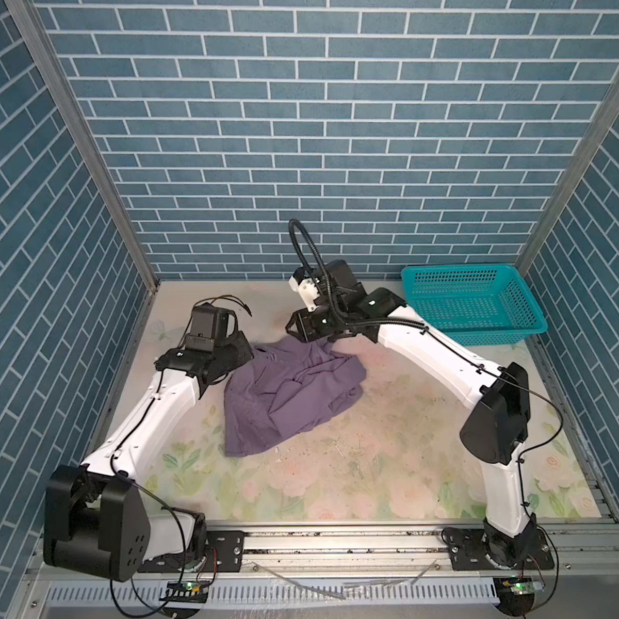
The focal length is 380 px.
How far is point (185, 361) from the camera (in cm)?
59.1
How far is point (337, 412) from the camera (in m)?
0.925
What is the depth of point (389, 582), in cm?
72.0
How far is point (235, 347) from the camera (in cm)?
76.7
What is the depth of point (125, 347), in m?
1.124
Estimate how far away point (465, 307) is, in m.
1.177
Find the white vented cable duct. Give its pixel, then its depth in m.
(147, 595), 0.711 m
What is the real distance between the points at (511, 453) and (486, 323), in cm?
64.6
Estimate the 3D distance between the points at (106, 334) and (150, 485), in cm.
41.7
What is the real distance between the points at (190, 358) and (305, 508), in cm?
43.8
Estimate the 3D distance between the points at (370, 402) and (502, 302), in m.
0.543
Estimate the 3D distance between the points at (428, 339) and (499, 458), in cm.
18.9
